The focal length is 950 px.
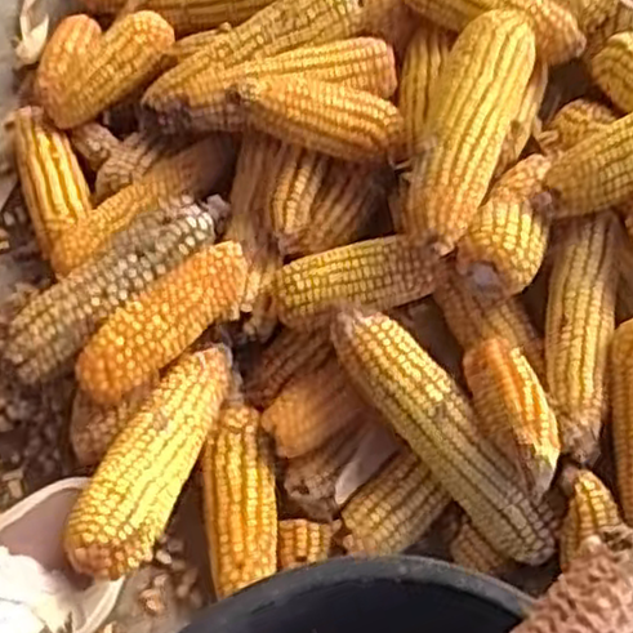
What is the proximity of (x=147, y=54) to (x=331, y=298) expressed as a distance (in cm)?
27.2

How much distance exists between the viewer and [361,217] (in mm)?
670

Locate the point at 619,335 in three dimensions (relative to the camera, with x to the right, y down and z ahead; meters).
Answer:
(0.178, 0.011, 0.551)

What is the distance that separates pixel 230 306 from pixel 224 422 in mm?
76

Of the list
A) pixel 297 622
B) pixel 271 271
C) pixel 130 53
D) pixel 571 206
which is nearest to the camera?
pixel 297 622

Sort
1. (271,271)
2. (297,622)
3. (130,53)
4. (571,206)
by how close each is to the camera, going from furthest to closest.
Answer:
(130,53), (271,271), (571,206), (297,622)

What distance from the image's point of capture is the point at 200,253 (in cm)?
62.2

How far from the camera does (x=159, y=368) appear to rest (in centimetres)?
61.2

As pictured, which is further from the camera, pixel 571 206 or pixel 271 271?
pixel 271 271

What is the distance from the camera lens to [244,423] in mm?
616

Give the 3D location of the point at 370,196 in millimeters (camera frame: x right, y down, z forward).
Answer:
(38, -84, 669)

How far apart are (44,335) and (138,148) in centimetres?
18.0

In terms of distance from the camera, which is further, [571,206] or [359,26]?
[359,26]

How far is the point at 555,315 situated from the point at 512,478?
4.15 inches

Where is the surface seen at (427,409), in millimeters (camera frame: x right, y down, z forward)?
(68, 57, 574)

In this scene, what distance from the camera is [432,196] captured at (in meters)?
0.579

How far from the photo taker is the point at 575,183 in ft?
1.899

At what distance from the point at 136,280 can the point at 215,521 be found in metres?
0.166

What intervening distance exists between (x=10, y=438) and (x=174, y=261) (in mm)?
175

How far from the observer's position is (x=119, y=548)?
53.7 cm

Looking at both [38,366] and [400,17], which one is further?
[400,17]

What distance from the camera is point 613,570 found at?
0.839ft

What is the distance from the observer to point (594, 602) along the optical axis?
25.2 cm
